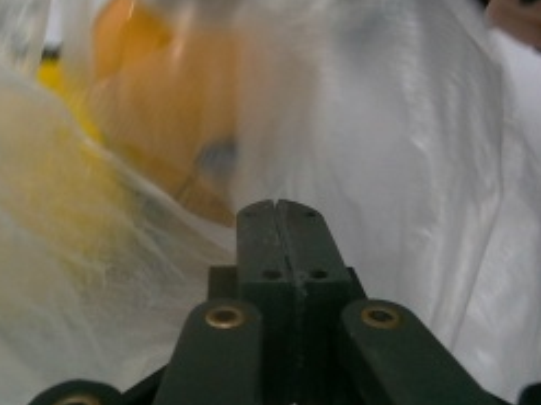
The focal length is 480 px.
Is the gap between the camera and pixel (279,355) smaller than 3 centimetres? Answer in JSON.
Answer:
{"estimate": false}
Report the point-to-point distance between pixel (204,349) and pixel (513,209). [centimetres] Round it. Answer in JSON.
Answer:
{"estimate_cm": 27}
How far away does pixel (204,349) sit from the point where this was shot, in centimetres? Round it. Answer in JSON.
Answer:
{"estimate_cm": 6}
What's the as-the-crow-flies distance from pixel (535,176) to pixel (231,360), in centimetres? Round it. Answer in JSON.
Answer:
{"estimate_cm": 30}
More than 50 centimetres between the camera and pixel (535,176)? Answer in JSON.
Answer:
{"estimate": false}
What's the range from the camera to pixel (513,209), in centimetres? Round it. Answer in JSON.
Answer:
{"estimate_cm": 29}
